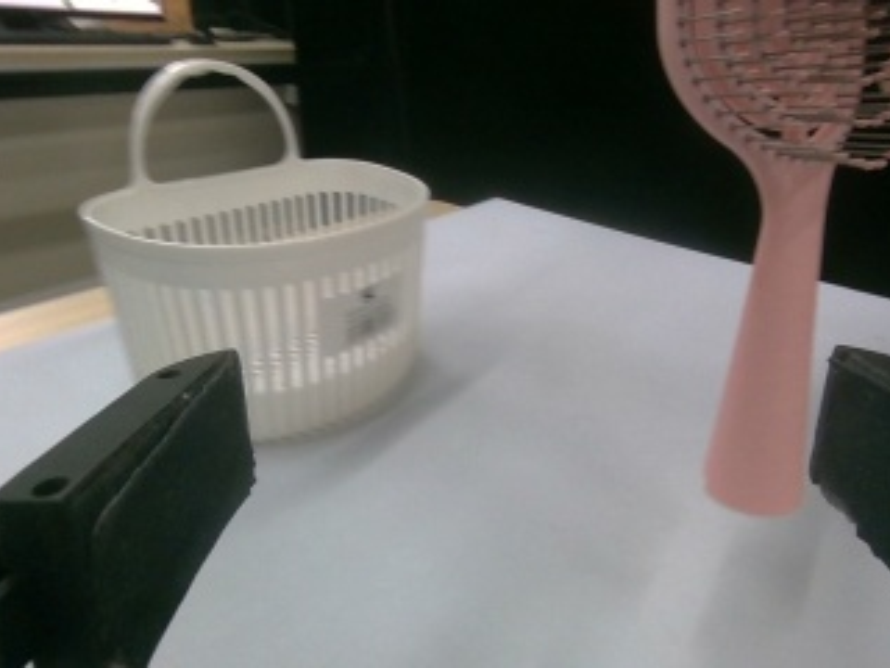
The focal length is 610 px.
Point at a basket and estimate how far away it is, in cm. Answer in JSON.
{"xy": [262, 285], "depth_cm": 23.8}
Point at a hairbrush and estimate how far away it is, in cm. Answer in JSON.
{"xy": [771, 346], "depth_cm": 17.4}
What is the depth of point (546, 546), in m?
0.238
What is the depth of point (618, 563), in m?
0.233
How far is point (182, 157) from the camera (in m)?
1.435
